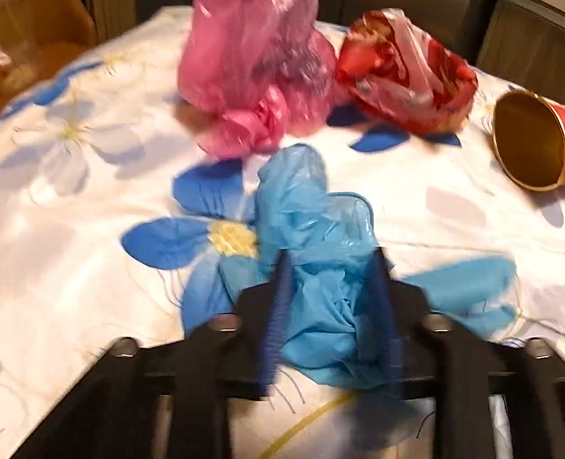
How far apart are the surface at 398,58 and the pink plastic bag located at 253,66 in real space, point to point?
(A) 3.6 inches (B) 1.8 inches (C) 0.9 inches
A

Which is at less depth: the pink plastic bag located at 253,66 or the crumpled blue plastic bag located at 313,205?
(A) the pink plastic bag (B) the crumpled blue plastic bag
B

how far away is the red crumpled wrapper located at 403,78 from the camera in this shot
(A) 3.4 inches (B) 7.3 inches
B

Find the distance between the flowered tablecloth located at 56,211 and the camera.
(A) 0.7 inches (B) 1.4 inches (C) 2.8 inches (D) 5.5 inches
D

